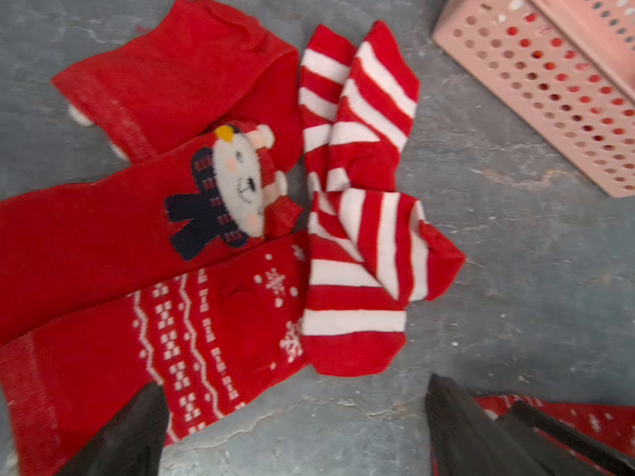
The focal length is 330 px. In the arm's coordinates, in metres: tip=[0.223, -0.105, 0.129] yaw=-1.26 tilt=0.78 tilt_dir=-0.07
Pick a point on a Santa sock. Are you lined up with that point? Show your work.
Santa sock: at (202, 334)
Going straight down, the gripper lands at: (231, 353)
Gap right in the picture ≈ -0.017 m
Gap up in the picture ≈ 0.011 m
Picture right, in the arm's axes = (cos(yaw), sin(yaw)) = (cos(-1.26), sin(-1.26)) = (0.306, -0.952)
Picture up, in the arm's axes = (-sin(yaw), cos(yaw)) = (0.952, 0.306)
Move = gap right × picture right + gap up × picture up = -0.017 × (0.306, -0.952) + 0.011 × (0.952, 0.306) = (0.005, 0.020) m
New position = tip + move = (0.223, -0.105) + (0.005, 0.020) = (0.228, -0.085) m
Length of the move = √(0.005² + 0.020²) = 0.021 m
Lined up (within 0.02 m)? 0.021 ≥ 0.02, so no
